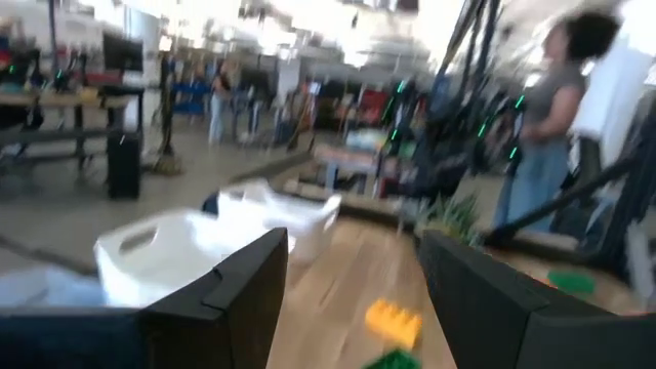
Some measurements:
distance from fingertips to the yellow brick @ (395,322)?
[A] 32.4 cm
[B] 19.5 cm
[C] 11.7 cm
[A]
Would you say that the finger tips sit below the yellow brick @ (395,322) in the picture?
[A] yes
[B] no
[B]
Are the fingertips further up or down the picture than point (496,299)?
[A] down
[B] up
[B]
